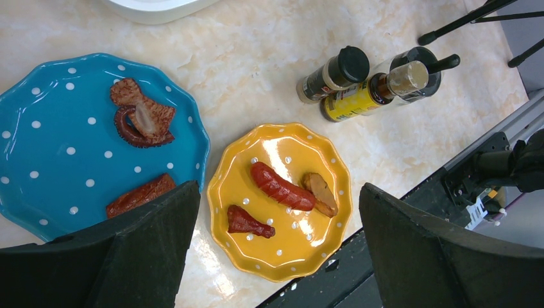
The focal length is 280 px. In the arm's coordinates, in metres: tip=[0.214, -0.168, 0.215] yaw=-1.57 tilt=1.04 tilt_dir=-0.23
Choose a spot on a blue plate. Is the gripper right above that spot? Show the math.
Blue plate: pixel (70, 166)
Going straight down, the gripper lands at: (218, 189)
Error right in the image ~ -0.148 m
Error up in the image ~ 0.022 m
Image right, in the arm's axes = (cos(yaw), sin(yaw)) = (cos(-1.57), sin(-1.57)) = (0.001, -1.000)
Image up, in the arm's axes = (-sin(yaw), cos(yaw)) = (1.000, 0.001)
Move = error right * image right + error up * image up = -0.148 * (0.001, -1.000) + 0.022 * (1.000, 0.001) = (0.022, 0.148) m
New position = tip + move = (0.214, -0.168) + (0.022, 0.148) = (0.236, -0.020) m
Distance to move = sqrt(0.022**2 + 0.148**2) = 0.150 m
Lined up (within 0.02 m)? 0.150 >= 0.02, so no
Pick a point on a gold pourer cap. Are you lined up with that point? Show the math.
Gold pourer cap: pixel (408, 76)
Going straight down, the gripper lands at: (218, 189)
Error right in the image ~ 0.153 m
Error up in the image ~ 0.107 m
Image right, in the arm's axes = (cos(yaw), sin(yaw)) = (cos(-1.57), sin(-1.57)) = (0.001, -1.000)
Image up, in the arm's axes = (-sin(yaw), cos(yaw)) = (1.000, 0.001)
Move = error right * image right + error up * image up = 0.153 * (0.001, -1.000) + 0.107 * (1.000, 0.001) = (0.107, -0.153) m
New position = tip + move = (0.214, -0.168) + (0.107, -0.153) = (0.321, -0.321) m
Distance to move = sqrt(0.107**2 + (-0.153)**2) = 0.187 m
Lined up (within 0.02 m)? 0.187 >= 0.02, so no
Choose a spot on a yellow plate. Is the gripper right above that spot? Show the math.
Yellow plate: pixel (284, 256)
Going straight down, the gripper lands at: (218, 189)
Error right in the image ~ 0.088 m
Error up in the image ~ -0.085 m
Image right, in the arm's axes = (cos(yaw), sin(yaw)) = (cos(-1.57), sin(-1.57)) = (0.001, -1.000)
Image up, in the arm's axes = (-sin(yaw), cos(yaw)) = (1.000, 0.001)
Move = error right * image right + error up * image up = 0.088 * (0.001, -1.000) + (-0.085) * (1.000, 0.001) = (-0.085, -0.088) m
New position = tip + move = (0.214, -0.168) + (-0.085, -0.088) = (0.129, -0.256) m
Distance to move = sqrt((-0.085)**2 + (-0.088)**2) = 0.122 m
Lined up (within 0.02 m)? 0.122 >= 0.02, so no
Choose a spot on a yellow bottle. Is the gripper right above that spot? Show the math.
Yellow bottle: pixel (371, 94)
Going straight down, the gripper lands at: (218, 189)
Error right in the image ~ 0.149 m
Error up in the image ~ 0.105 m
Image right, in the arm's axes = (cos(yaw), sin(yaw)) = (cos(-1.57), sin(-1.57)) = (0.001, -1.000)
Image up, in the arm's axes = (-sin(yaw), cos(yaw)) = (1.000, 0.001)
Move = error right * image right + error up * image up = 0.149 * (0.001, -1.000) + 0.105 * (1.000, 0.001) = (0.105, -0.149) m
New position = tip + move = (0.214, -0.168) + (0.105, -0.149) = (0.319, -0.317) m
Distance to move = sqrt(0.105**2 + (-0.149)**2) = 0.182 m
Lined up (within 0.02 m)? 0.182 >= 0.02, so no
